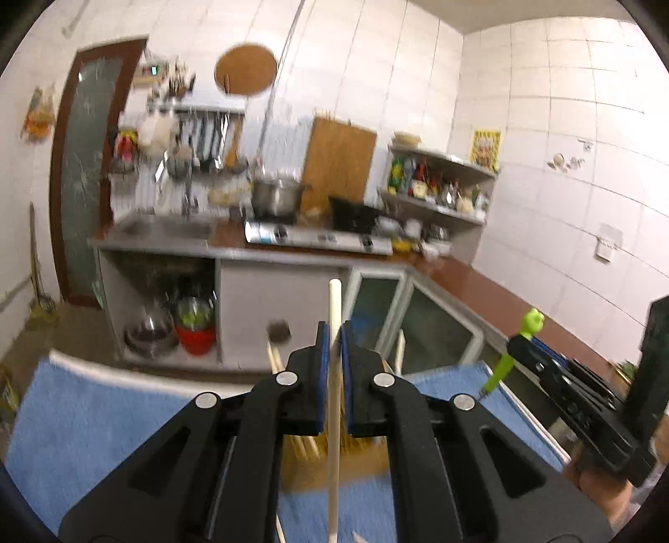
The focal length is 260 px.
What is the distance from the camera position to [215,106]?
1.085 m

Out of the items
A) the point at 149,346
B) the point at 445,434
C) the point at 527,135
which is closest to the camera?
the point at 445,434

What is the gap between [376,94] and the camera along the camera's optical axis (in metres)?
1.410

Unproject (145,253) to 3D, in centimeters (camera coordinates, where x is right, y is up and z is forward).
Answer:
(-79.8, 5.5, 88.4)

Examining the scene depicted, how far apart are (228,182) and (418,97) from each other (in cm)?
142.9

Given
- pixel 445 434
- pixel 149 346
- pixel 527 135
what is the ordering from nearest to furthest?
pixel 445 434, pixel 149 346, pixel 527 135

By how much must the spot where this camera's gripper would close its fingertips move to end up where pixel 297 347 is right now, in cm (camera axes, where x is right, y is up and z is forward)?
(-19.6, -40.5, 121.8)

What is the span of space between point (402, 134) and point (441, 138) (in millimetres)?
469

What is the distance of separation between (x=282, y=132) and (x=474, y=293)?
52.79 inches

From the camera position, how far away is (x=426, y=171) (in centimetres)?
148.6

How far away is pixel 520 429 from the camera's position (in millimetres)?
365

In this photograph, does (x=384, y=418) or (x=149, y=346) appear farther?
(x=149, y=346)

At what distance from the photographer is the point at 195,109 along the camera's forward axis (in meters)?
1.023

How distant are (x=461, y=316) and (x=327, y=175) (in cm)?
109.8

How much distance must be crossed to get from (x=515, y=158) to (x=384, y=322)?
1.287m

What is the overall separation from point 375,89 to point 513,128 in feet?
3.076

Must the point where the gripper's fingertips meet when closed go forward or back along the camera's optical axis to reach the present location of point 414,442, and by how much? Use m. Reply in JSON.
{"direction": "back", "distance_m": 0.079}

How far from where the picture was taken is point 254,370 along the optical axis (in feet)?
4.162

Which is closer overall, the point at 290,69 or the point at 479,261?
the point at 290,69

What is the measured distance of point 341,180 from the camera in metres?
1.551

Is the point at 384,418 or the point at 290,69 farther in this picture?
the point at 290,69

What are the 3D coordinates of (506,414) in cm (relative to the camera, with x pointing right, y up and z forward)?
(38.6, -33.1, 41.1)

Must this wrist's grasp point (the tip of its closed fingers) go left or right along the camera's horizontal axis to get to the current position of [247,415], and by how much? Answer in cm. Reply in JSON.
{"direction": "left", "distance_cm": 2.4}

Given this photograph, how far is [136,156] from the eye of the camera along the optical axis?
105.8 cm

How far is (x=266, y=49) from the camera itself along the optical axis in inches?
41.67

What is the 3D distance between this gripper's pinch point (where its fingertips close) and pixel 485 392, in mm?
158

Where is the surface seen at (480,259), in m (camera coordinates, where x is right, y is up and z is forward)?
(0.937, 0.045, 1.472)
